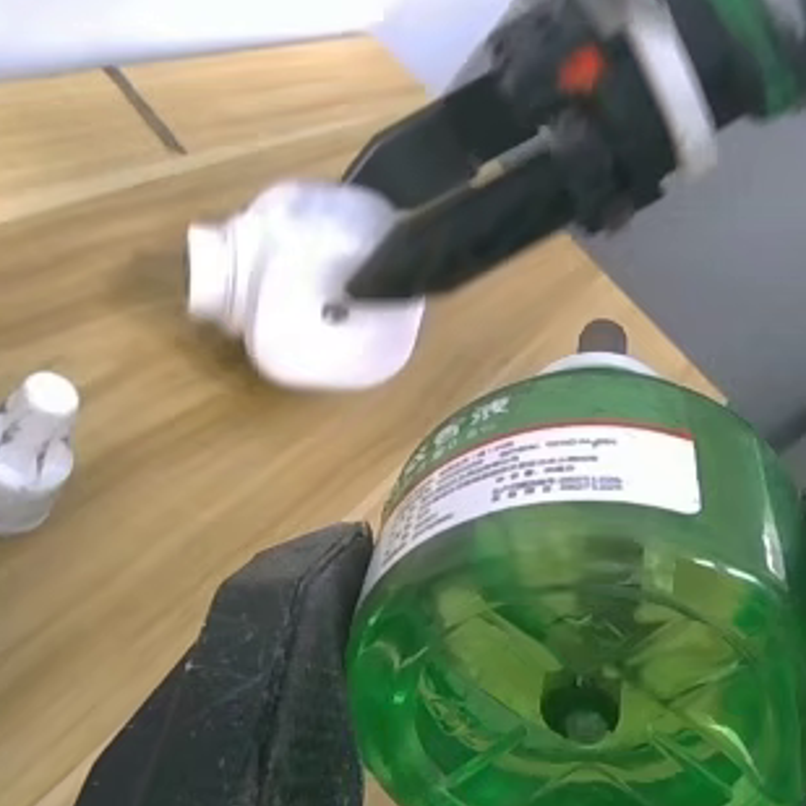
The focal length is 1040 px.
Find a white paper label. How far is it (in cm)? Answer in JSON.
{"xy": [632, 465], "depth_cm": 8.8}
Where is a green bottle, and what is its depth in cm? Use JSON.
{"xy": [598, 689], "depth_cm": 8.7}
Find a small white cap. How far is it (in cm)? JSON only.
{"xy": [1, 478], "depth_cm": 24.3}
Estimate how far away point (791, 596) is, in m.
0.083
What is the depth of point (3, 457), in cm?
24.2
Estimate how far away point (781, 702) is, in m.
0.085
